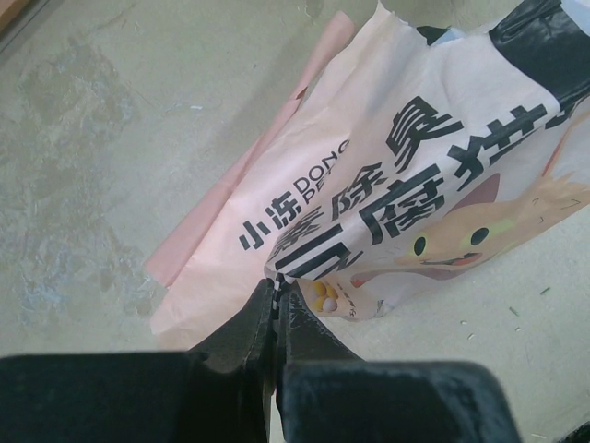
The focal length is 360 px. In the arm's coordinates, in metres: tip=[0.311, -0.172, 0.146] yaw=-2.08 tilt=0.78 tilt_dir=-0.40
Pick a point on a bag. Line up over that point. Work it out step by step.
Bag: at (439, 154)
Going straight down, the gripper lands at: (304, 247)
Gap right in the image ≈ 0.052 m
Gap up in the image ≈ 0.047 m
Image right, in the arm's axes = (cos(yaw), sin(yaw)) = (cos(-2.08), sin(-2.08)) = (-0.487, -0.873)
Image up, in the arm's axes = (-sin(yaw), cos(yaw)) = (0.873, -0.487)
Move = gap right × image right + gap up × image up = 0.052 × (-0.487, -0.873) + 0.047 × (0.873, -0.487) = (0.016, -0.068) m
New position = tip + move = (0.311, -0.172) + (0.016, -0.068) = (0.327, -0.240) m
Length of the move = √(0.016² + (-0.068)²) = 0.070 m
Already lined up (within 0.02 m)? 0.070 ≥ 0.02, so no
